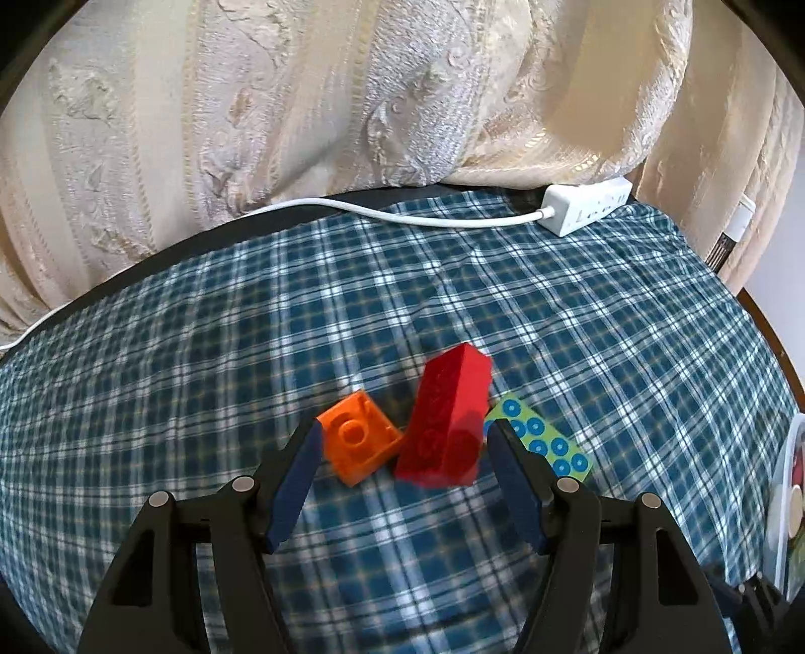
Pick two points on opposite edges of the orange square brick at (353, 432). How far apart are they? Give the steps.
Actual size ≈ 3.4 cm
Endpoints: (334, 405), (379, 467)
Size in the image = √((379 - 334)² + (467 - 405)²) = 77 px
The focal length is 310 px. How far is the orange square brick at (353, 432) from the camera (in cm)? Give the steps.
Depth = focal length × actual size / size in the image = 310 × 3.4 / 77 = 13.7 cm
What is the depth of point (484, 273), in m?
0.224
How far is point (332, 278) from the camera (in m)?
0.221
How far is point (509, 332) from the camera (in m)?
0.190
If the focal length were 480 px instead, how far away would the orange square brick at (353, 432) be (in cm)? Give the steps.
Depth = focal length × actual size / size in the image = 480 × 3.4 / 77 = 21.2 cm
